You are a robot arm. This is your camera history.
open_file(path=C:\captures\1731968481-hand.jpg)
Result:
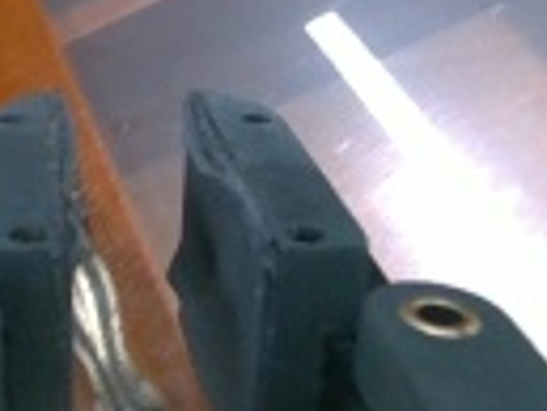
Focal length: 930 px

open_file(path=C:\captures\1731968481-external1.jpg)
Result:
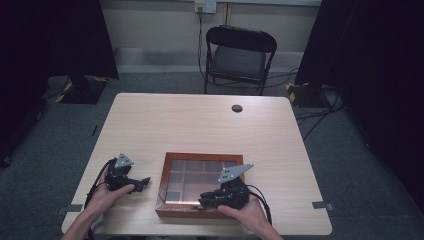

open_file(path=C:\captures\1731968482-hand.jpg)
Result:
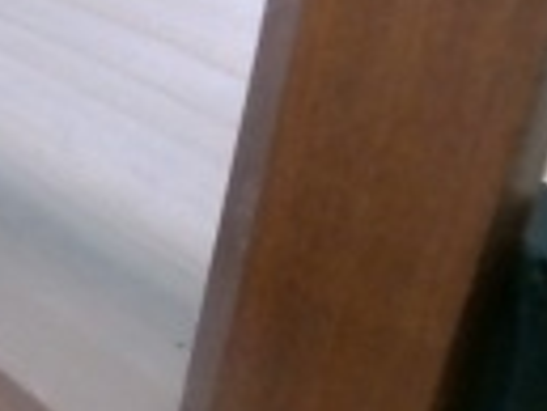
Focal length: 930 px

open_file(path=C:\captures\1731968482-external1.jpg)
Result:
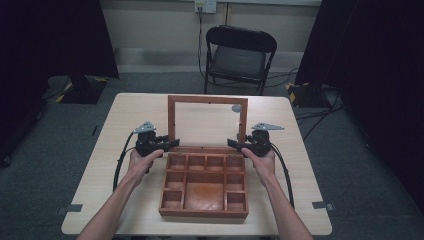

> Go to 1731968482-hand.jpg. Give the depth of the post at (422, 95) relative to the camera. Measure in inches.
2.6
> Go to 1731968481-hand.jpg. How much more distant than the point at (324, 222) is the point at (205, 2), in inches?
4.2
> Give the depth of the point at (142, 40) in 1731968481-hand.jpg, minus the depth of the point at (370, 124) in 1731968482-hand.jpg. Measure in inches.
4.6
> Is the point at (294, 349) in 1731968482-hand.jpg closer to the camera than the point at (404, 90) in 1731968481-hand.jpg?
Yes
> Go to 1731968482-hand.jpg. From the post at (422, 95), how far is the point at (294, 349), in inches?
0.9
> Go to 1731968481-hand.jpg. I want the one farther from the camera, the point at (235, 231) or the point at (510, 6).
point at (510, 6)
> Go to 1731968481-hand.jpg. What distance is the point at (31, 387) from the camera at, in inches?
3.2
